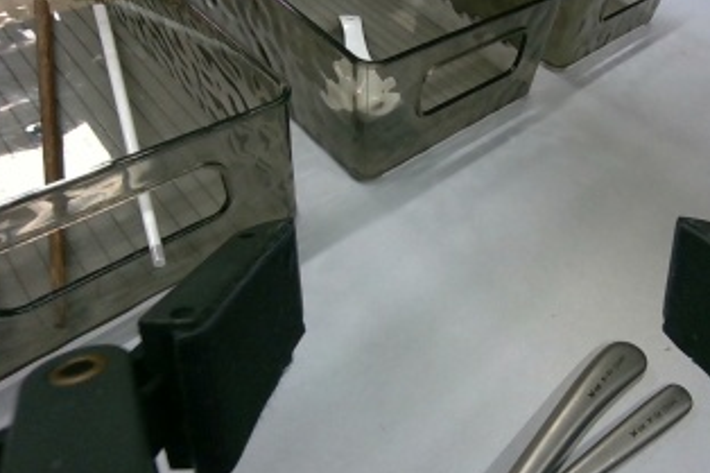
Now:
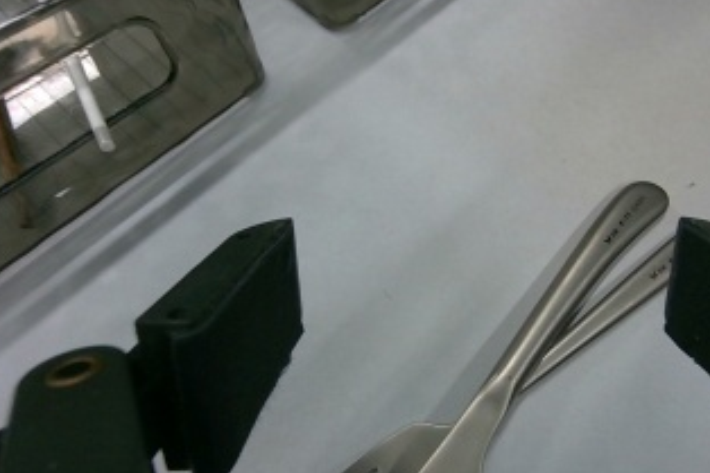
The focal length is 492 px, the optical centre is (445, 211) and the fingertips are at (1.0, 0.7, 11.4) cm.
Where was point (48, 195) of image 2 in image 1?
[86, 301]
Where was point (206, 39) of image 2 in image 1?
[256, 182]
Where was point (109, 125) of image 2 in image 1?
[163, 245]
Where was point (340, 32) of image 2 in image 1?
[366, 184]
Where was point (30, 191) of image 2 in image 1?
[71, 297]
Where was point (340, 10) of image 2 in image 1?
[369, 165]
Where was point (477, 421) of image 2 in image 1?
out of view
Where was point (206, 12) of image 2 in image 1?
[262, 162]
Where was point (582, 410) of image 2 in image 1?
out of view
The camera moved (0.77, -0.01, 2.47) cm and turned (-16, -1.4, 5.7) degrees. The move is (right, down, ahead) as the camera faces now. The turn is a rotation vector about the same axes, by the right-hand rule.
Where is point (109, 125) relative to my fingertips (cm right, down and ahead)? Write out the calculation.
Match in image 1: (163, 245)
Lens distortion: small
Without the rotation = (163, 245) rotated by (16, 1.4, -5.7) degrees = (173, 134)
Disparity in x = 173 - 109 = 64 px
Pixels from centre = 173 - 445 = -272 px
Depth = (focal length × move right - pixels from centre × move ahead) / disparity = (492 × 0.77 - (-272) × 2.47) / 64 = (378.84 - (-671.84)) / 64 = 1050.68 / 64 = 16.4 cm
Right of the camera = (x - centre x) × depth / focal length = (109 - 445) × 16.4 / 492 = -11.2 cm
Down from the camera = (y - centre y) × depth / focal length = (125 - 211) × 16.4 / 492 = -2.9 cm
From the fingertips = (right, down, depth) - fingertips = (-11.2, -2.9, 16.4) - (1.0, 0.7, 11.4) = (-12.2, -3.6, 5.0) cm
Between the fingers? no
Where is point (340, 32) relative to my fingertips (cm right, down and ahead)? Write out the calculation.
Match in image 1: (366, 184)
Lens distortion: small
Without the rotation = (366, 184) rotated by (16, 1.4, -5.7) degrees = (365, 49)
Disparity in x = 365 - 340 = 25 px
Pixels from centre = 365 - 445 = -80 px
Depth = (focal length × move right - pixels from centre × move ahead) / disparity = (492 × 0.77 - (-80) × 2.47) / 25 = (378.84 - (-197.6)) / 25 = 576.44 / 25 = 23.1 cm
Right of the camera = (x - centre x) × depth / focal length = (340 - 445) × 23.1 / 492 = -4.9 cm
Down from the camera = (y - centre y) × depth / focal length = (32 - 211) × 23.1 / 492 = -8.4 cm
From the fingertips = (right, down, depth) - fingertips = (-4.9, -8.4, 23.1) - (1.0, 0.7, 11.4) = (-5.9, -9.1, 11.7) cm
Between the fingers? no
